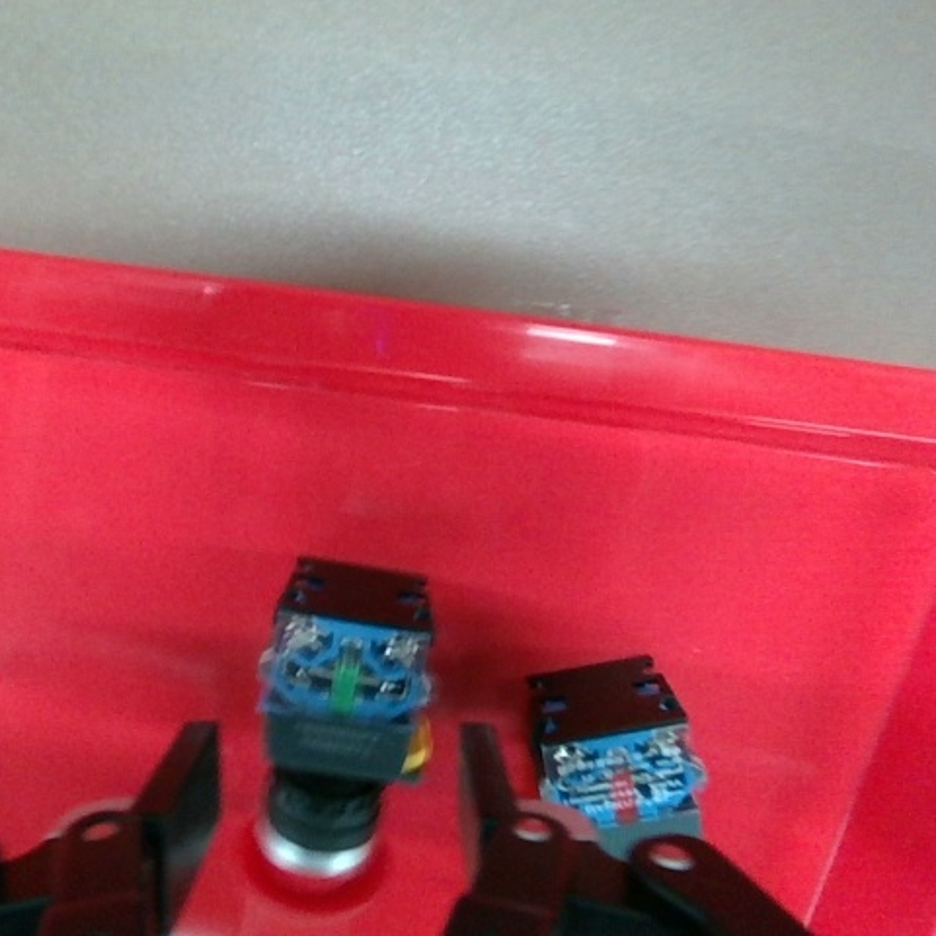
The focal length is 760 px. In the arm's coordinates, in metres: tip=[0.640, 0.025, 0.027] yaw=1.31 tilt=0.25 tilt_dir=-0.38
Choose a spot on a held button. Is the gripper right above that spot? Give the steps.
Held button: at (344, 681)
Where the gripper would land: (338, 746)
Gap right in the image ≈ 0.001 m
Gap up in the image ≈ 0.014 m
Image right, in the arm's axes = (cos(yaw), sin(yaw)) = (cos(1.31), sin(1.31)) = (0.258, 0.966)
Image up, in the arm's axes = (-sin(yaw), cos(yaw)) = (-0.966, 0.258)
Move = gap right · image right + gap up · image up = 0.001 · (0.258, 0.966) + 0.014 · (-0.966, 0.258) = (-0.013, 0.005) m
New position = tip + move = (0.640, 0.025) + (-0.013, 0.005) = (0.627, 0.030) m
Length of the move = √((-0.013)² + 0.005²) = 0.014 m
Lined up (within 0.02 m)? 0.014 < 0.02, so yes
